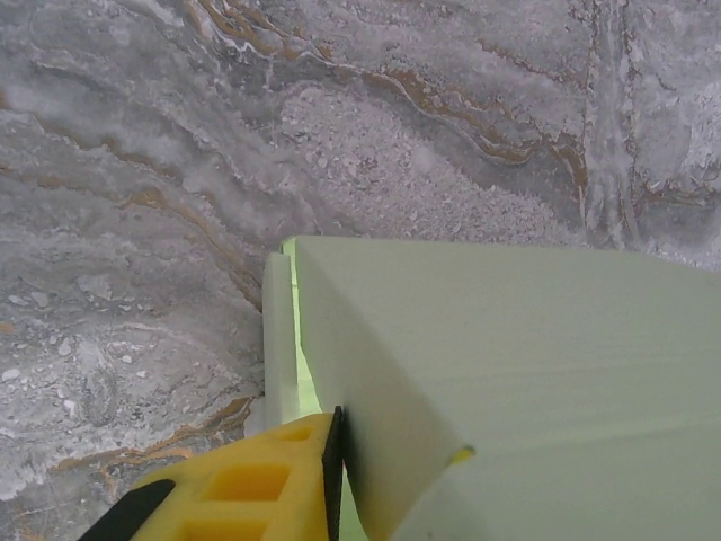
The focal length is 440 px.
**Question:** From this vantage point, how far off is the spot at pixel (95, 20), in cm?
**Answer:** The depth of the spot at pixel (95, 20) is 14.8 cm.

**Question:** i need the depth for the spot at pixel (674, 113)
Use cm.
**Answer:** From the viewpoint of this photo, the spot at pixel (674, 113) is 27.4 cm away.

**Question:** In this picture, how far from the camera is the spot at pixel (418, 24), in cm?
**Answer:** The spot at pixel (418, 24) is at a depth of 20.1 cm.

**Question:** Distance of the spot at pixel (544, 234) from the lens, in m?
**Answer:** The z-distance from the camera to the spot at pixel (544, 234) is 0.224 m.

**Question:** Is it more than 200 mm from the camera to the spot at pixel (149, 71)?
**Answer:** no

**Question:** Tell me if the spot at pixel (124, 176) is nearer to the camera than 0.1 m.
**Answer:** no

